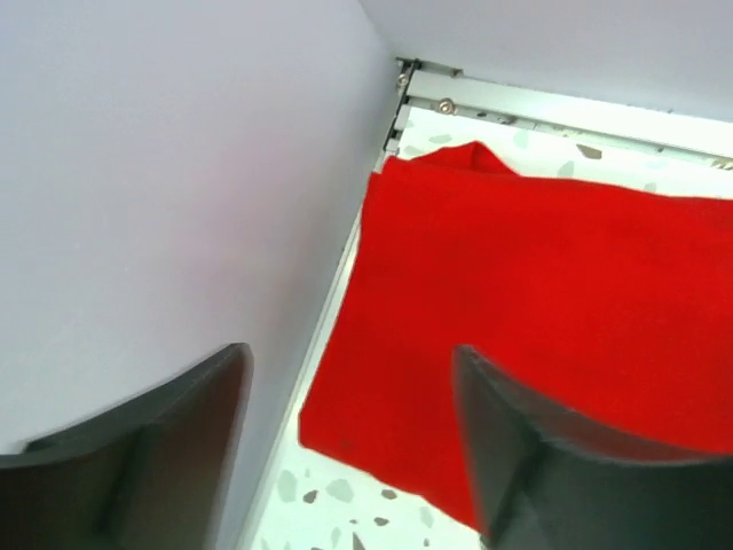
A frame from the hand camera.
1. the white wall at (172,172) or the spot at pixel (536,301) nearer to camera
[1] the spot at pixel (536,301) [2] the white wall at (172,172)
[2]
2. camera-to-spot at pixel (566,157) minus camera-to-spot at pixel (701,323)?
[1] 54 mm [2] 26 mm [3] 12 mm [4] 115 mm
[1]
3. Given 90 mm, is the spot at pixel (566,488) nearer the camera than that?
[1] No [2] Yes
[2]
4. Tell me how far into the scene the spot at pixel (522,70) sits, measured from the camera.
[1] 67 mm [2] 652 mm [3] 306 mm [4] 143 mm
[3]
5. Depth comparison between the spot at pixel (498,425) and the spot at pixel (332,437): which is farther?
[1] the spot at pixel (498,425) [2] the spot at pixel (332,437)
[2]
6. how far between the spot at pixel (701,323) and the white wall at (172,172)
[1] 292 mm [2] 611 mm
[1]
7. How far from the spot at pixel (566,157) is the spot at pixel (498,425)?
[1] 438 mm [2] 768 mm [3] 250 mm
[3]
